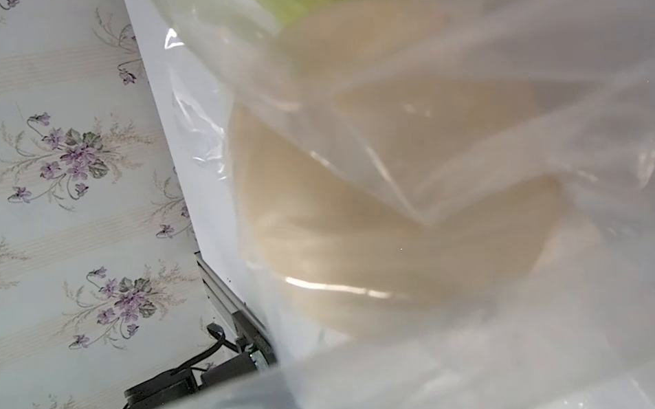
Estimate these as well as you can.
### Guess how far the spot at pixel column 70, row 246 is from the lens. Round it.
70 centimeters

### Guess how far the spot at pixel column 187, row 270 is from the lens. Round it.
77 centimeters

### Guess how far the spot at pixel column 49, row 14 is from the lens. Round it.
65 centimeters

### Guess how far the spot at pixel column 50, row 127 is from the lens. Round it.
67 centimeters

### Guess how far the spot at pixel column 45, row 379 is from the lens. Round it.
70 centimeters

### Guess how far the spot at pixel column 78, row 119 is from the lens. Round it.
68 centimeters

